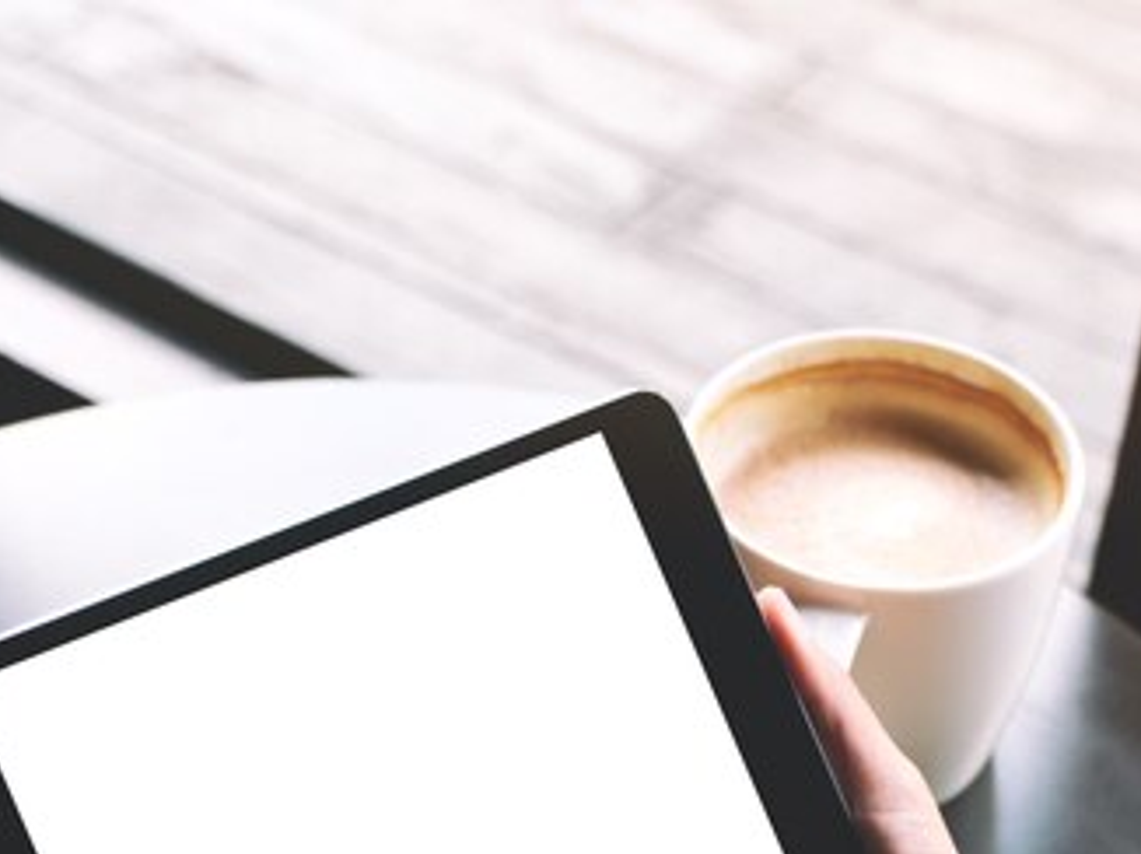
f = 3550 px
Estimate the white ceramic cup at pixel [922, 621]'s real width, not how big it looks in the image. Close to 8.2 cm.
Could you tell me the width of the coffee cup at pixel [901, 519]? 9.0 cm wide.
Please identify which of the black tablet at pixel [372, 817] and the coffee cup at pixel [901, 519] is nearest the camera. The black tablet is the nearer one.
